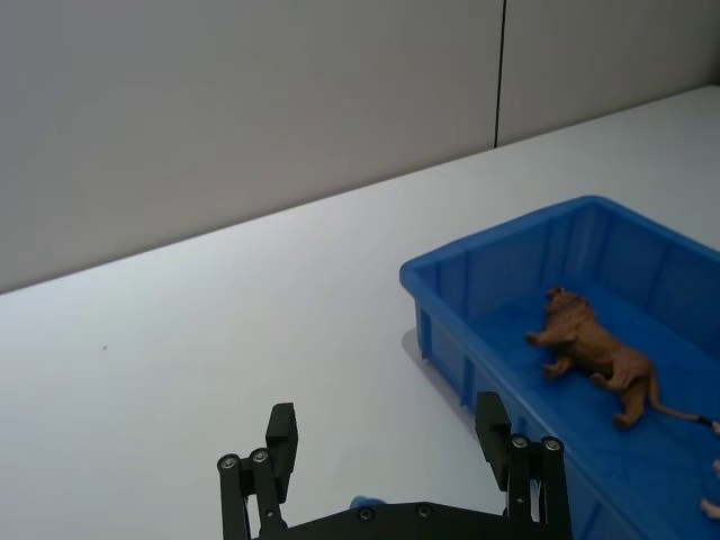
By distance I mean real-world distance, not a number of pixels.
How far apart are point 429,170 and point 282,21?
0.232 metres

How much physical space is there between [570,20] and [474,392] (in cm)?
50.4

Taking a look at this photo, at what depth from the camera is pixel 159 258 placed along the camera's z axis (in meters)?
0.424

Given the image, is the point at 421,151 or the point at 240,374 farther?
the point at 421,151

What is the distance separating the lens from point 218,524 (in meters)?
0.231

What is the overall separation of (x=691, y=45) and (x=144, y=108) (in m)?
0.745

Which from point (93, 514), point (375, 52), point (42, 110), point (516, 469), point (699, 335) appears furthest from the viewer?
point (375, 52)

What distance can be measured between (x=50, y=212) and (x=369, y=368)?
321 mm

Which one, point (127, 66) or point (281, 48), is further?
point (281, 48)

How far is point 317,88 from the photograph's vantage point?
44.6cm

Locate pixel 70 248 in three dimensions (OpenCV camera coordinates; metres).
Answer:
(-0.276, -0.014, 0.415)

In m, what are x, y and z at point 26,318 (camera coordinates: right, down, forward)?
(-0.273, 0.046, 0.358)

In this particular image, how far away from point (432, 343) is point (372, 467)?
8.5 cm

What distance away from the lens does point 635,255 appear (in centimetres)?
30.2

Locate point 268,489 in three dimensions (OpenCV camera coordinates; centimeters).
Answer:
(-3.0, 7.4, 14.4)

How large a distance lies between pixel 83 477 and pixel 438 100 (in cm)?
47.7

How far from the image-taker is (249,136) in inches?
17.22

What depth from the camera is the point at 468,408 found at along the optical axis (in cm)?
27.9

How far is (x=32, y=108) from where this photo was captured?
0.358 meters

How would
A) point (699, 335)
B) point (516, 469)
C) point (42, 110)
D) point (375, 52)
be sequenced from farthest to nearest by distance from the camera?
point (375, 52)
point (42, 110)
point (699, 335)
point (516, 469)

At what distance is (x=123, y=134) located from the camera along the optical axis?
390mm

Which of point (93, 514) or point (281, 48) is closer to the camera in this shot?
point (93, 514)

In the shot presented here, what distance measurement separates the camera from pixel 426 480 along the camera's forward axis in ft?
0.811
